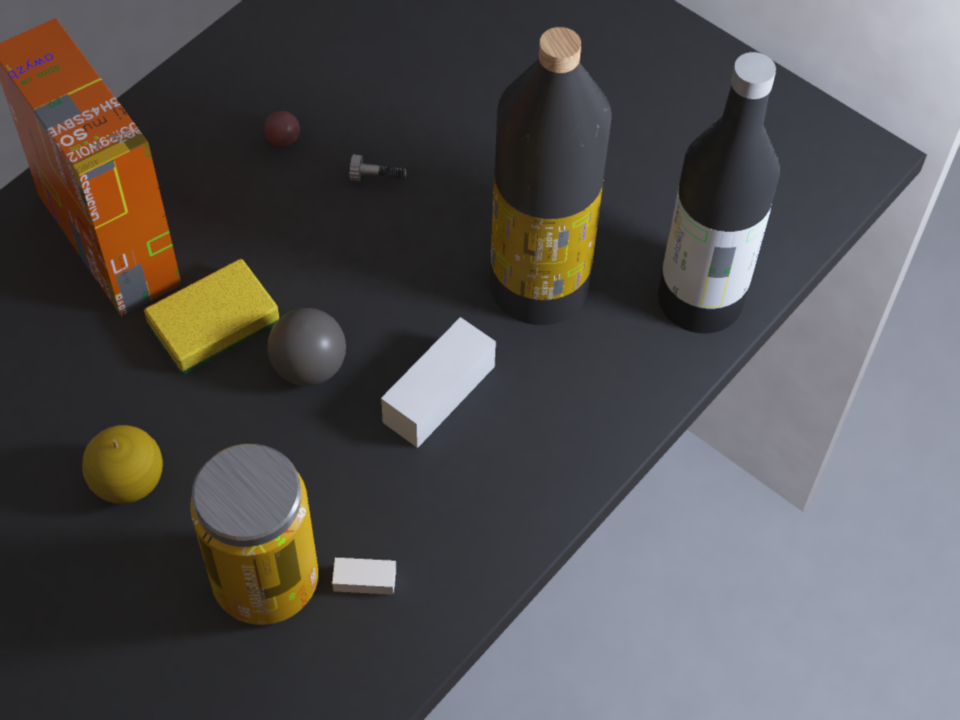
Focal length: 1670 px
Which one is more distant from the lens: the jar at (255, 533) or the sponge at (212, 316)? The sponge, it's more distant.
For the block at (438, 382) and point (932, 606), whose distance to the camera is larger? My answer is point (932, 606).
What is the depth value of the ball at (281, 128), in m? 1.53 m from the camera.
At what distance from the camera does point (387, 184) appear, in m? I'd estimate 1.53 m.
